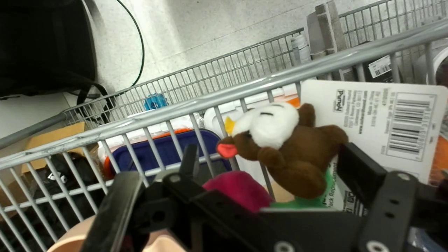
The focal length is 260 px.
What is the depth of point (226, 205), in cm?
8.8
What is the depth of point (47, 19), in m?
0.715
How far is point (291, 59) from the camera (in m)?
0.728
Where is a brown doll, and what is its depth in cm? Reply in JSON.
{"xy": [275, 137], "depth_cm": 16.1}
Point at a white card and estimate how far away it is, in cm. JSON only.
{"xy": [387, 114], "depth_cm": 14.9}
